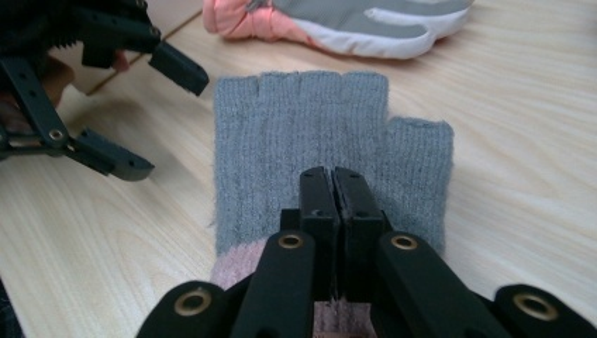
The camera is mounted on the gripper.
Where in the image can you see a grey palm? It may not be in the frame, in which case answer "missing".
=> <338, 17>
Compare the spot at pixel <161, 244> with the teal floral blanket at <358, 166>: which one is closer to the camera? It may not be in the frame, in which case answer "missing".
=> missing
